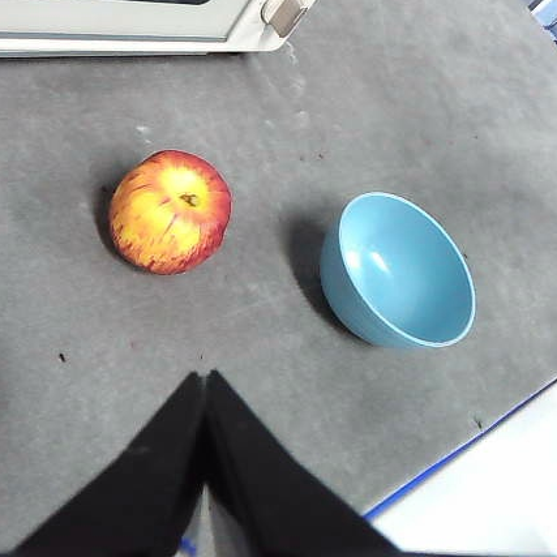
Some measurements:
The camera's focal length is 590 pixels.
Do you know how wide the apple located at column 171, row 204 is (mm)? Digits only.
79
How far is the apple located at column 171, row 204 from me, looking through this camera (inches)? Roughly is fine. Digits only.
14
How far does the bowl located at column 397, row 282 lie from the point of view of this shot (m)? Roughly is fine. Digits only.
0.48
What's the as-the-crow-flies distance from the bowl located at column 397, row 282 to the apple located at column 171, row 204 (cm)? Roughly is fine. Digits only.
23
